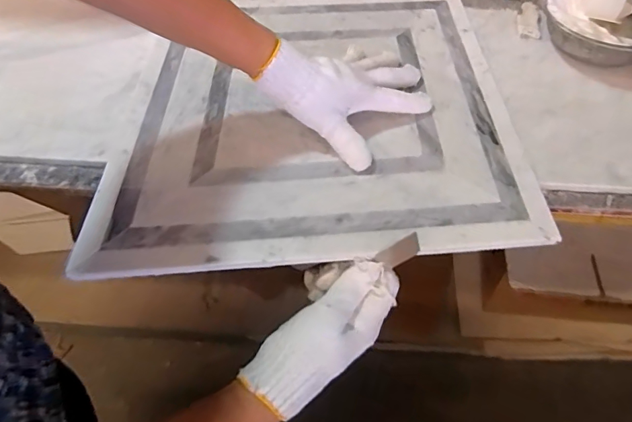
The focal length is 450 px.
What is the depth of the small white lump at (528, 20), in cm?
59.5
